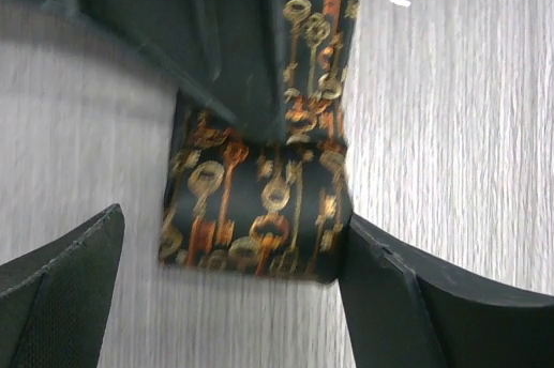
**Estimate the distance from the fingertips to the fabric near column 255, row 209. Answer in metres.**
0.018 m.

